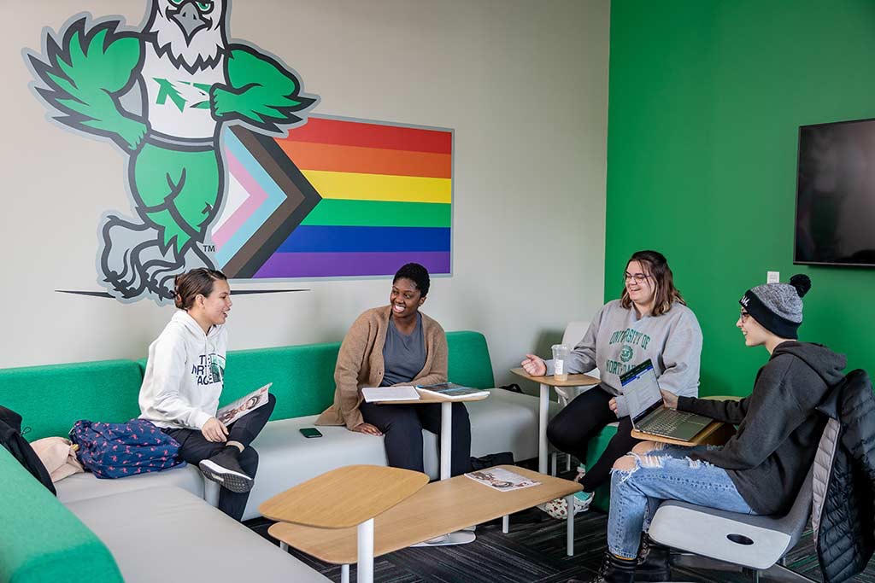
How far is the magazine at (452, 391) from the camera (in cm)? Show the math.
Endpoints: (416, 387), (488, 393)
True size ≈ 33.0 cm
Size in the image = sqrt((488 - 416)^2 + (393 - 387)^2) = 72 px
Focal length ≈ 780 px
Distance = focal length * true size / size in the image = 780 * 33.0 / 72 = 357.5 cm
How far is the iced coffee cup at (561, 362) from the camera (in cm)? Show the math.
Endpoints: (560, 344), (560, 380)
True size ≈ 18.1 cm
Size in the image = 380 - 344 = 36 px
Distance = focal length * true size / size in the image = 780 * 18.1 / 36 = 392.2 cm
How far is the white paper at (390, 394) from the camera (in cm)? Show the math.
Endpoints: (362, 395), (419, 394)
True size ≈ 25.5 cm
Size in the image = sqrt((419 - 362)^2 + (395 - 394)^2) = 57 px
Distance = focal length * true size / size in the image = 780 * 25.5 / 57 = 348.9 cm
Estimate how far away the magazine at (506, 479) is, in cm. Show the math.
Endpoints: (464, 475), (540, 484)
True size ≈ 31.6 cm
Size in the image = sqrt((540 - 464)^2 + (484 - 475)^2) = 77 px
Distance = focal length * true size / size in the image = 780 * 31.6 / 77 = 320.1 cm
